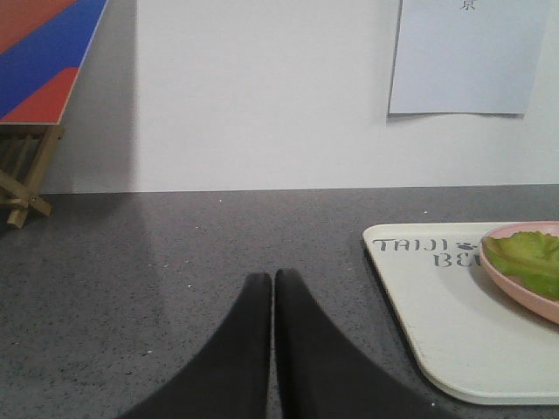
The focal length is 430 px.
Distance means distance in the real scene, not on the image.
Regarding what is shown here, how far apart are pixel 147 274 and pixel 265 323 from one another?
366 mm

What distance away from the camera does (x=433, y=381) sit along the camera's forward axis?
0.28m

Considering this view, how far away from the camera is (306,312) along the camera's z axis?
91 mm

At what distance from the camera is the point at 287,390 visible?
0.08 meters

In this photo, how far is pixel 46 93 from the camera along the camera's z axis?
1.464 feet

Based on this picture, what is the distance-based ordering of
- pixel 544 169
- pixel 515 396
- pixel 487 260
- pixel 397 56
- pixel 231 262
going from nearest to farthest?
pixel 515 396
pixel 487 260
pixel 231 262
pixel 397 56
pixel 544 169

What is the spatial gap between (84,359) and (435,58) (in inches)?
22.79

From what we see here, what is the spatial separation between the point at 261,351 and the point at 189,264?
384 millimetres

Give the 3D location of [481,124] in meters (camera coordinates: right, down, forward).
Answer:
(0.327, -0.101, 0.667)

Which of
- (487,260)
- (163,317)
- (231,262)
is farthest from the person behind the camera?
(231,262)

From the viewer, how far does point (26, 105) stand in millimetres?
435

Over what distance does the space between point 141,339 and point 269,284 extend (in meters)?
0.26

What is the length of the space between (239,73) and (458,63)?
1.046 feet

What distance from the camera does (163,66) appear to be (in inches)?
25.29

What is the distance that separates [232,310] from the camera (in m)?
0.09

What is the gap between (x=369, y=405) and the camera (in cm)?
6.1

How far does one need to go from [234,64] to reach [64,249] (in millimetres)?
345

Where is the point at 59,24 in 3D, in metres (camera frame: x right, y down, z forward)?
(-0.225, -0.180, 0.474)

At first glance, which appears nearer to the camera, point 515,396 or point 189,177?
point 515,396

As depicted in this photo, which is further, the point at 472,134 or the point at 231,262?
the point at 472,134

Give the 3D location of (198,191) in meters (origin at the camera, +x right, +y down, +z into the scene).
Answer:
(-0.108, 0.002, 0.680)

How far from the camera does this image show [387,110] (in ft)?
2.17

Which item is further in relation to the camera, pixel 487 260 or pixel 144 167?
pixel 144 167
